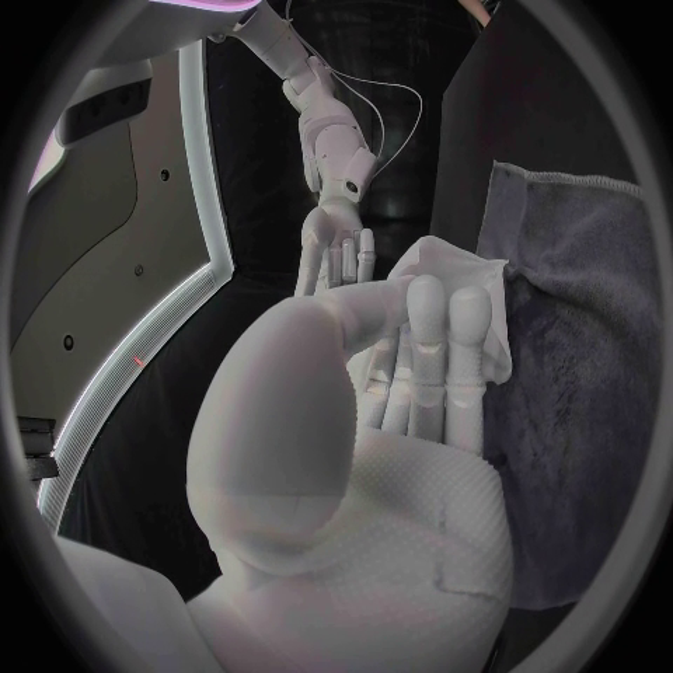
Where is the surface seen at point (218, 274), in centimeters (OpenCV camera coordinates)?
(-104.4, -43.8, 141.7)

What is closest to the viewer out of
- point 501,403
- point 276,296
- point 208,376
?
point 501,403

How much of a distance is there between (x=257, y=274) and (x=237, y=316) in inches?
16.24

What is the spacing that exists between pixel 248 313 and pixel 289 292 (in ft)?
0.978

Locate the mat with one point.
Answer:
[575,421]

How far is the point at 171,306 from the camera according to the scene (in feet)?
3.555

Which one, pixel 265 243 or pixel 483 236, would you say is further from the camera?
pixel 265 243

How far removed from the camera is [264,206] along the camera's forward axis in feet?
3.797

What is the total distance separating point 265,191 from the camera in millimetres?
1091

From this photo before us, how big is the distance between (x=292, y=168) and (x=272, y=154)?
6.78 inches

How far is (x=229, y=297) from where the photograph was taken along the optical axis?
133.0cm

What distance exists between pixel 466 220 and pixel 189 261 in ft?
5.504

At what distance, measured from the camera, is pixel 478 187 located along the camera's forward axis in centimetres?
20.4

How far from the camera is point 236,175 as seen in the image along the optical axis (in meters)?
1.118

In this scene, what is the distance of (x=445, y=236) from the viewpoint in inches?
15.10

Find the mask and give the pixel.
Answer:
(456, 260)

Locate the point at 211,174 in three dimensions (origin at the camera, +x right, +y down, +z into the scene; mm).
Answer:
(-1051, -1071, 1134)

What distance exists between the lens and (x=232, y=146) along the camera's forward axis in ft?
3.289

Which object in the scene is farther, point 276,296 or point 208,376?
point 276,296
